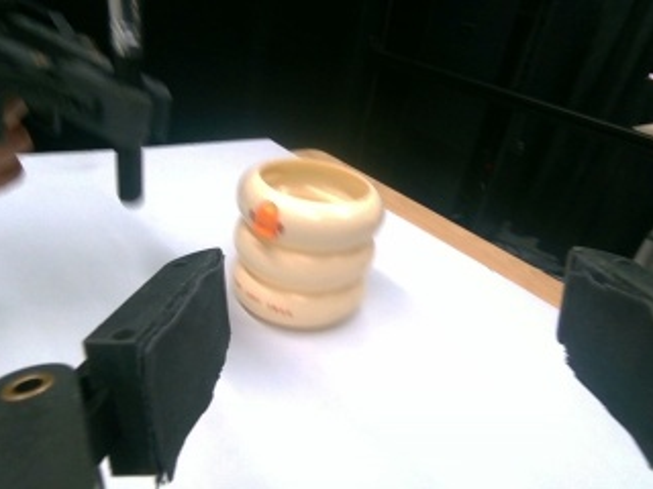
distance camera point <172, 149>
Point <172, 149> sits about 58.3 cm away.
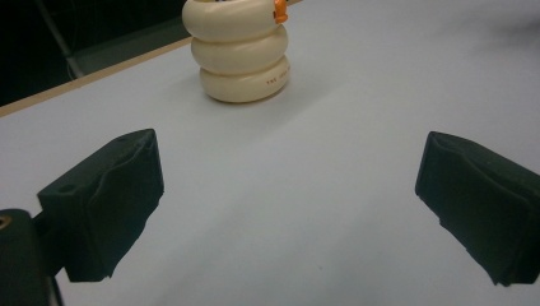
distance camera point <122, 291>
Point <122, 291> sits about 15.3 cm away.
